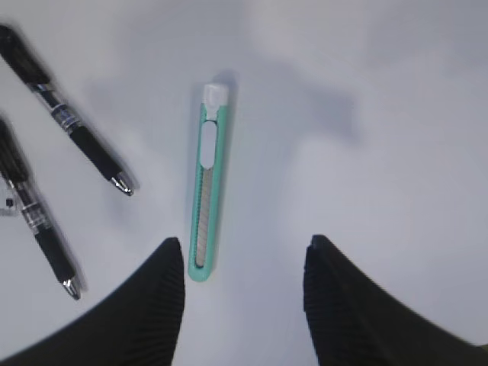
### Where along the depth axis is the black pen seen at x=14, y=52, counting from the camera? Answer in a sentence.
The distance between the lens and the black pen seen at x=14, y=52 is 23.9 centimetres.

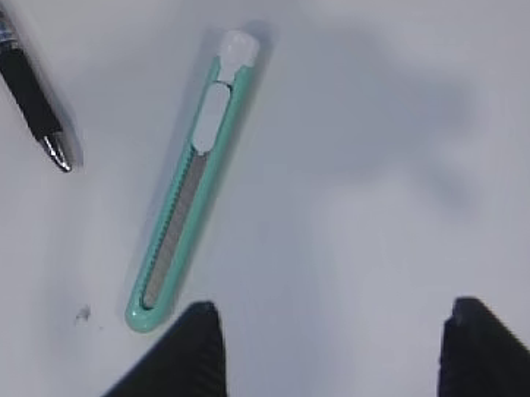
### Where along the depth axis is the green utility knife, counting from the camera? Answer in a sentence.
The distance between the lens and the green utility knife is 29.0 centimetres.

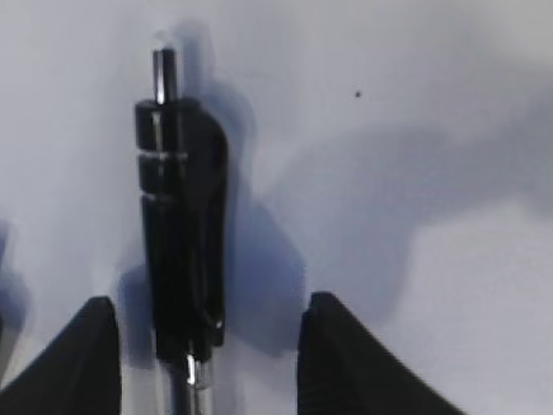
### Where along the depth axis is the pen seen at x=181, y=141, counting from the camera? Answer in a sentence.
The distance between the lens and the pen seen at x=181, y=141 is 10.6 centimetres.

